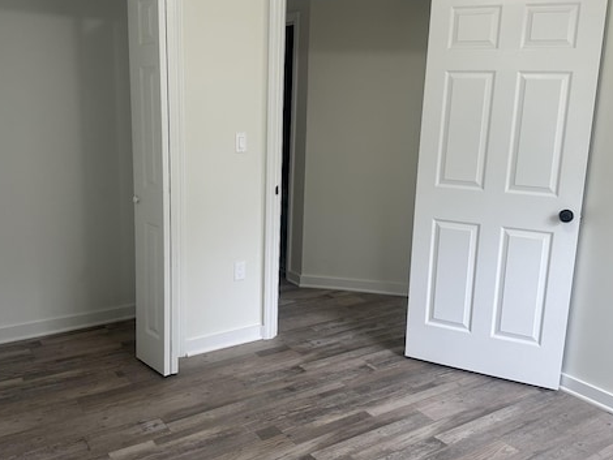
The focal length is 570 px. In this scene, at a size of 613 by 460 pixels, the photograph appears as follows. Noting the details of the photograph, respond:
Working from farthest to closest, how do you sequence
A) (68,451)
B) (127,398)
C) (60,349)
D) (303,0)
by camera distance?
1. (303,0)
2. (60,349)
3. (127,398)
4. (68,451)

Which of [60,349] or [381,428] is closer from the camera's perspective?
[381,428]

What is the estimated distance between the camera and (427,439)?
2.60 m

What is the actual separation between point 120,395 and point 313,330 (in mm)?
1353

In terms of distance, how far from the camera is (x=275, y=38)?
325cm

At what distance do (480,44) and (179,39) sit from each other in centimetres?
153

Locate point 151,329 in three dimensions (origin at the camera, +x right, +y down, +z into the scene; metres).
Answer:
(-0.85, 0.54, 3.14)

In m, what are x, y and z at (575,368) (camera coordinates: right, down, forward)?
(1.42, 0.73, 3.07)

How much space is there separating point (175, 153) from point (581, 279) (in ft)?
7.16

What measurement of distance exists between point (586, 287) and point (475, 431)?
0.96m

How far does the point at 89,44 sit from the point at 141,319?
170cm

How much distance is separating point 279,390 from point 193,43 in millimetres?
1879

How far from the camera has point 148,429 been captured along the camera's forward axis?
2592mm

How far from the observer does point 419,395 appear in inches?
118

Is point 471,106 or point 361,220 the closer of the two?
point 471,106

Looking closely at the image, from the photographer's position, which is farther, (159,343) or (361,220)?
(361,220)

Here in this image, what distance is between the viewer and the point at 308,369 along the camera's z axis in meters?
3.24

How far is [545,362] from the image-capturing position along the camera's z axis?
3075 millimetres

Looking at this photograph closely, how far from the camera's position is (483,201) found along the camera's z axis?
3.04 metres

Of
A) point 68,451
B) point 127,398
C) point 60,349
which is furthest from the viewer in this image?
point 60,349

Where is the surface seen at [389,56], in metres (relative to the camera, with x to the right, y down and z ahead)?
(0.62, -1.29, 4.25)

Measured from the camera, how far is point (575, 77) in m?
2.77

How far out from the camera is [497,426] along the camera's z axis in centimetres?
273
